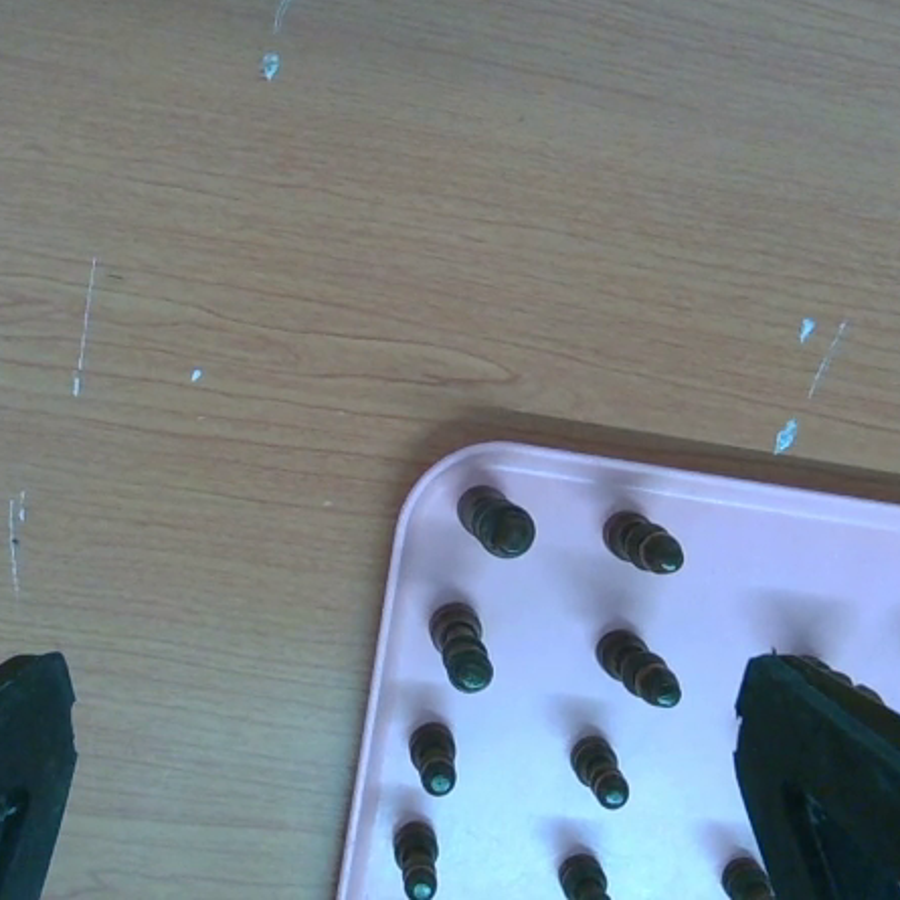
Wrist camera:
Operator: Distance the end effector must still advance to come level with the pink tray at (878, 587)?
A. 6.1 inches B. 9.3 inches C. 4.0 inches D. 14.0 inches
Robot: A
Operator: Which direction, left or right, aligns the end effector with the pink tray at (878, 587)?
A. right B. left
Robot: A
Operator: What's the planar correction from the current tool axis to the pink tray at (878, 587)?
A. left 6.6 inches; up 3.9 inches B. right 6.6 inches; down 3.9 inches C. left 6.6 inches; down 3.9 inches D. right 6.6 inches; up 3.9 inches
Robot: B
